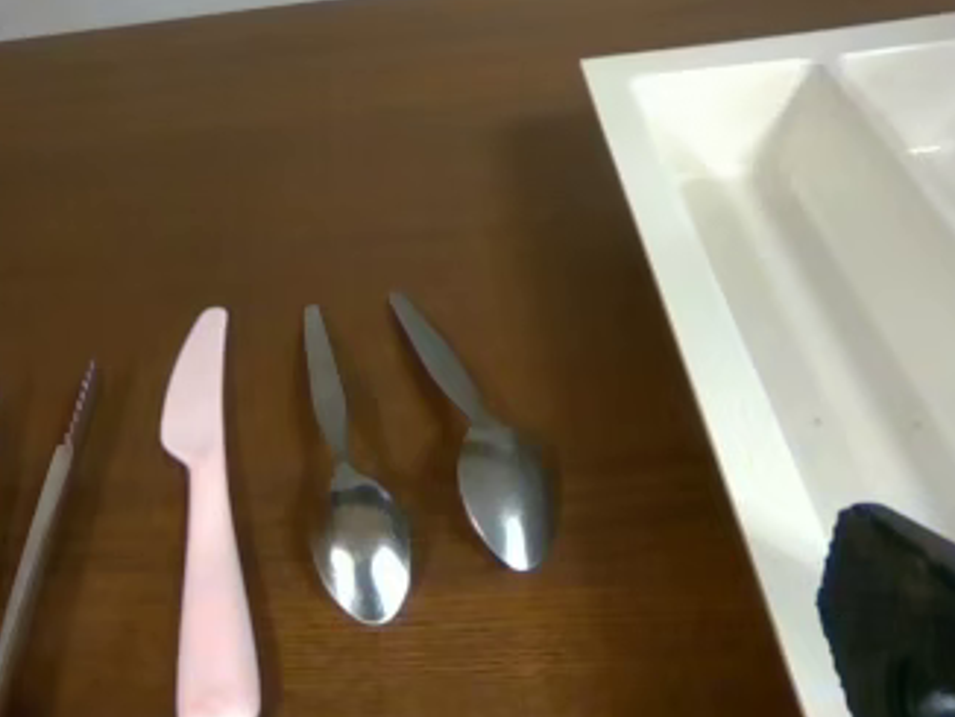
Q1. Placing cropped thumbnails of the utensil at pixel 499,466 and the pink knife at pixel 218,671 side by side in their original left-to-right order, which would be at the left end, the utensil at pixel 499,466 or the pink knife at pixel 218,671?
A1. the pink knife

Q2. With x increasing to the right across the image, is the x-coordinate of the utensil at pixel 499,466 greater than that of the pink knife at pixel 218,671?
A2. yes

